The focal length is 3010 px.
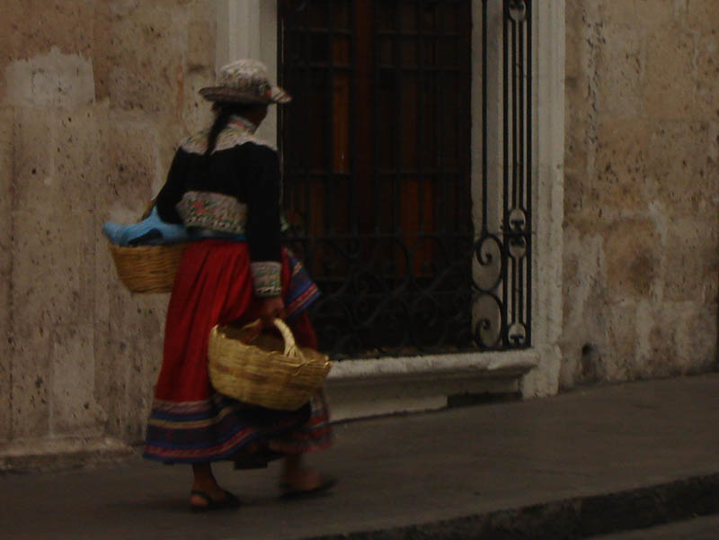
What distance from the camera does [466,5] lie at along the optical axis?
16.4 meters

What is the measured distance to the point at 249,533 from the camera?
9.91 metres

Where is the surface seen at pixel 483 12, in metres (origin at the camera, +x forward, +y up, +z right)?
(16.06, 1.37, 0.66)

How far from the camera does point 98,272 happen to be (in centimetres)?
1330

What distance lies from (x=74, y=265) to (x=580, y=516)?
3.09 m

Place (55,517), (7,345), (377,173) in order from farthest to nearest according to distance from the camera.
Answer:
1. (377,173)
2. (7,345)
3. (55,517)

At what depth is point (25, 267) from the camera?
12.9 m

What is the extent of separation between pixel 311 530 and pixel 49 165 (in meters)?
3.55

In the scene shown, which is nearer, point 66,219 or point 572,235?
point 66,219

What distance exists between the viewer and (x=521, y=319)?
54.1ft

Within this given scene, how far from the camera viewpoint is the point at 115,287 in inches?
530

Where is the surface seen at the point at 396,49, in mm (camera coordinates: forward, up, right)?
(15836, 1160, 196)

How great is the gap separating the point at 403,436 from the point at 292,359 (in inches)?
164

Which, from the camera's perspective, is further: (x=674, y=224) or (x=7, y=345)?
(x=674, y=224)

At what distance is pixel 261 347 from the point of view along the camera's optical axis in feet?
35.6

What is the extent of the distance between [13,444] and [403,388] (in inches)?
127

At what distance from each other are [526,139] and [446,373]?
1.52 meters

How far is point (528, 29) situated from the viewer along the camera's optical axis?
53.5 ft

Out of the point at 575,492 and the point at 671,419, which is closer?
the point at 575,492

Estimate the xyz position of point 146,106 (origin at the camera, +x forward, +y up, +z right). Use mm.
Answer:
(13734, 744, -969)

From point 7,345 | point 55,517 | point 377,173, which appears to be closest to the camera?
point 55,517

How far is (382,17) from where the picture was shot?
1584 centimetres

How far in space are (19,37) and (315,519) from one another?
331 cm
